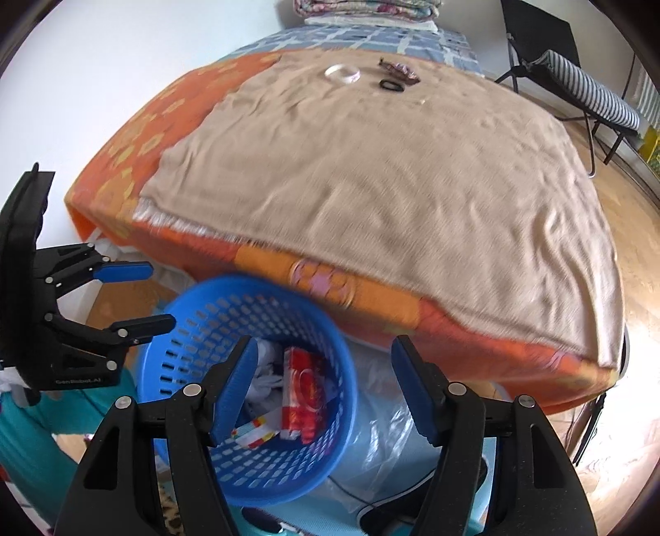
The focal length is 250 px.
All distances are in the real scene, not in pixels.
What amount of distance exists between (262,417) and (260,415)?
1.8 cm

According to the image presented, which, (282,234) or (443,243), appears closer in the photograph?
(443,243)

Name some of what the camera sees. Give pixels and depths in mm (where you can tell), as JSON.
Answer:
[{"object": "tape ring", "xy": [342, 74]}, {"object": "small dark wrapper", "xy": [398, 70], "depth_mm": 306}, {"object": "bed", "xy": [371, 197], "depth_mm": 215}, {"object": "red packet", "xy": [305, 387], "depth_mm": 381}]

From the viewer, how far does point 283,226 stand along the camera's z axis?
0.216m

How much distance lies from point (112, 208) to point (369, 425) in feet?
1.874

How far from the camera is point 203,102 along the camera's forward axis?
0.396 metres

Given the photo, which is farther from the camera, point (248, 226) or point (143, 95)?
point (143, 95)

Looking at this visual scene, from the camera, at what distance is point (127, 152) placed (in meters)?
0.374

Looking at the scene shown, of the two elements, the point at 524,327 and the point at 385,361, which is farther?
the point at 385,361

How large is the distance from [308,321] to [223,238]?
4.85 inches

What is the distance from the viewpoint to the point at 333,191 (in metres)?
0.222

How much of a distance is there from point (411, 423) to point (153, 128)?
2.625ft

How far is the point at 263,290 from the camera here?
268mm

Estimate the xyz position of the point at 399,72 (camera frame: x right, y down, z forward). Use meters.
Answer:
(0.123, -0.332, 0.306)

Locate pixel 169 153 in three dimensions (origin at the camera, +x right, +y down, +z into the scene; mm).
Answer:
(-227, -176, 288)

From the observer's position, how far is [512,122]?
0.873ft

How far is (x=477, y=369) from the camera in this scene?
0.216 meters

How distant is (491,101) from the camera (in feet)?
0.968
